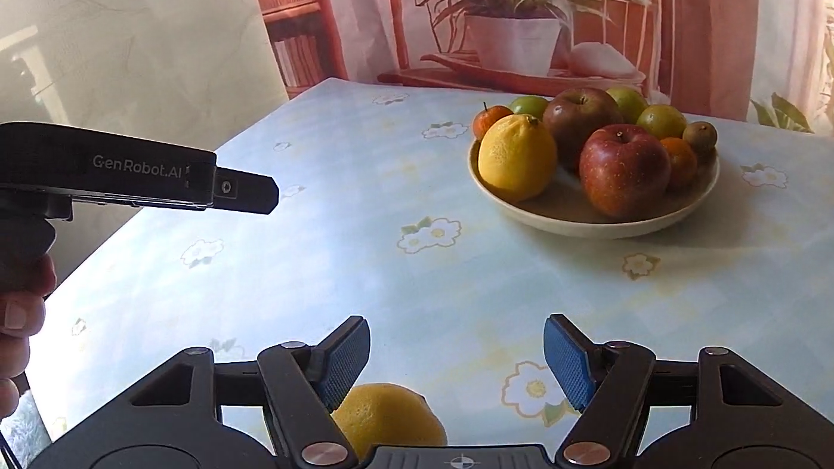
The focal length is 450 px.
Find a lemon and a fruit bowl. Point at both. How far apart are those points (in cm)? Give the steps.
Lemon: at (518, 150), depth: about 28.6 cm
Fruit bowl: at (568, 207), depth: about 30.8 cm
Gap in the image plane: about 5.3 cm
Depth gap = 30.8 - 28.6 = 2.2 cm
Distance = sqrt(gap in the image plane^2 + depth gap^2) = sqrt(5.3^2 + 2.2^2) = 5.7 cm
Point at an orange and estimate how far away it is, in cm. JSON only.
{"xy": [680, 153], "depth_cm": 28.9}
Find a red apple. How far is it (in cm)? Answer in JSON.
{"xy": [624, 164], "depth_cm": 25.0}
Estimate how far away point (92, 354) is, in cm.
26.0
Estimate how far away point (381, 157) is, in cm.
42.4
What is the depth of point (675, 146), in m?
0.29
